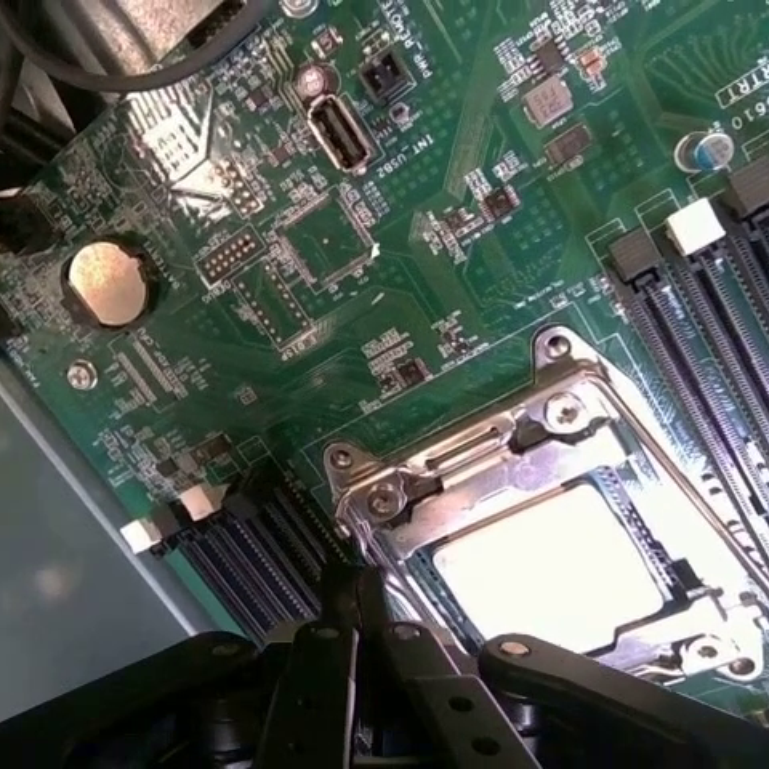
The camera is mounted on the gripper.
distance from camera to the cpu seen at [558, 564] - 5.7 in
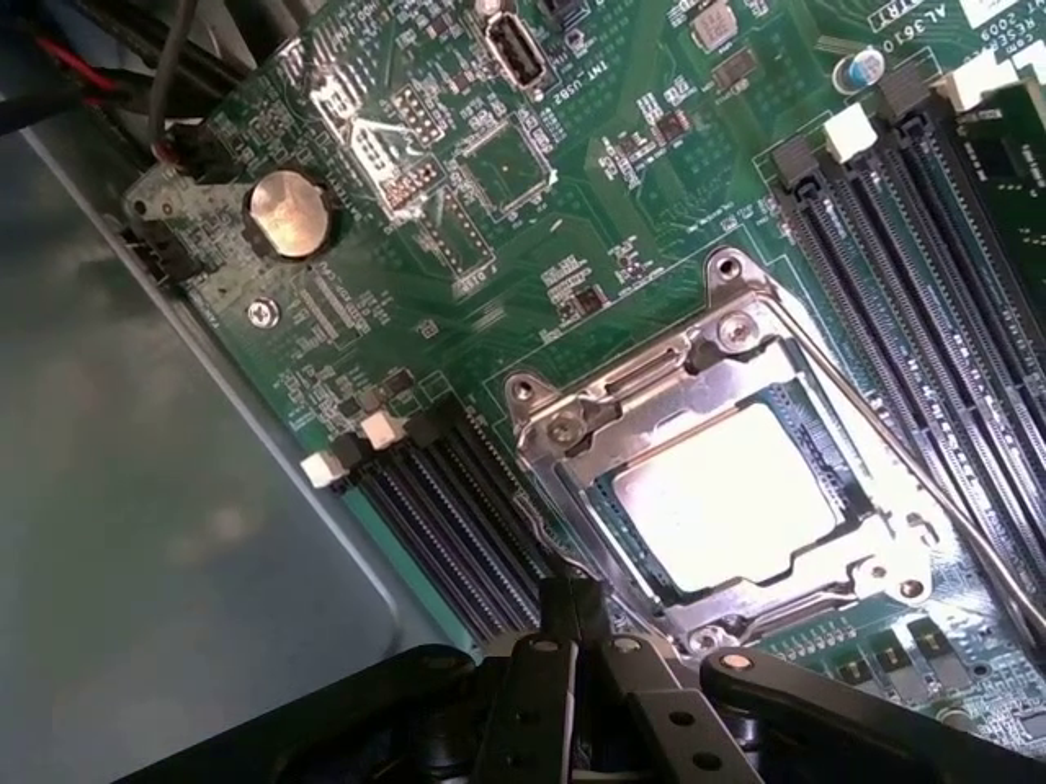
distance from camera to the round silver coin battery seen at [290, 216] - 6.0 in
